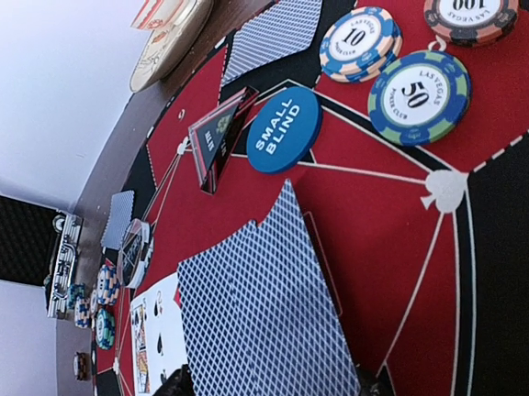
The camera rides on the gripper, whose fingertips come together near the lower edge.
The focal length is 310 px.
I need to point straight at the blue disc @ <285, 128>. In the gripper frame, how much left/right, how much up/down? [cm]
right 0.7cm, then up 6.7cm
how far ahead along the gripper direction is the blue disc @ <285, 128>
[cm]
9.0cm
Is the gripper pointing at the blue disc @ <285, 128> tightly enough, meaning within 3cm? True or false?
false
